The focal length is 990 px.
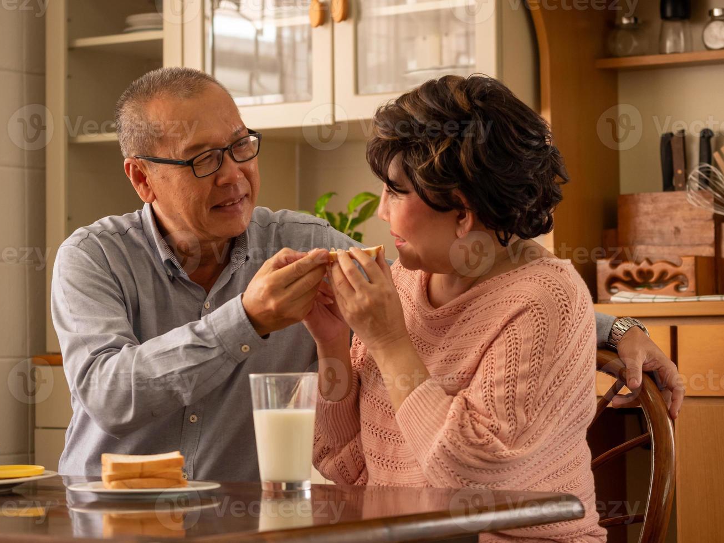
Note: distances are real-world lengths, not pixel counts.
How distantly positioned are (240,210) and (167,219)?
15 centimetres

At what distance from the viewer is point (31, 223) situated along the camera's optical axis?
3226mm

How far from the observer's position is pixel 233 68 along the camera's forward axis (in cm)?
295

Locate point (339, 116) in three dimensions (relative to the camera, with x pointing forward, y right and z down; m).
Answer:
(2.77, -0.06, -0.44)

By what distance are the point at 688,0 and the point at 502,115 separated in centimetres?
173

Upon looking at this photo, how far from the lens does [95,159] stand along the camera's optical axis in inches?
128

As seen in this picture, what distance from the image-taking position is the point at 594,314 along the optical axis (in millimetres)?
1395

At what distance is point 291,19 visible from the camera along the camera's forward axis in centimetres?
286

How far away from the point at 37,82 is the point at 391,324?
237 centimetres

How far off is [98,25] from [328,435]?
2.24m

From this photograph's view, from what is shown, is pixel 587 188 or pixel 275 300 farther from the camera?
pixel 587 188

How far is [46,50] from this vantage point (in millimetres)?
3205

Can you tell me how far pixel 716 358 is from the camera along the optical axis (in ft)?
7.62

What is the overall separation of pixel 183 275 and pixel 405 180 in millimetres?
528

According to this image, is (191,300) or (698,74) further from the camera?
(698,74)

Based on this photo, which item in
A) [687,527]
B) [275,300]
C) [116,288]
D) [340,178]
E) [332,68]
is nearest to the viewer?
[275,300]

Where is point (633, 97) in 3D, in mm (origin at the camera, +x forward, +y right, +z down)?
(2958, 813, -522)

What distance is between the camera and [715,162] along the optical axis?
2774 mm

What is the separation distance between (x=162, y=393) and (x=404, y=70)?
1568mm

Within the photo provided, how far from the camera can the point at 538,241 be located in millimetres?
2658

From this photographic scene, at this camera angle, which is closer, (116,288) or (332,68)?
(116,288)

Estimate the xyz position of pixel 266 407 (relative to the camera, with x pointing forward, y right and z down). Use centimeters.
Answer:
(105, -10, 14)

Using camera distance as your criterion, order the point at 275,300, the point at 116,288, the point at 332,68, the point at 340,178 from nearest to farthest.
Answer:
1. the point at 275,300
2. the point at 116,288
3. the point at 332,68
4. the point at 340,178
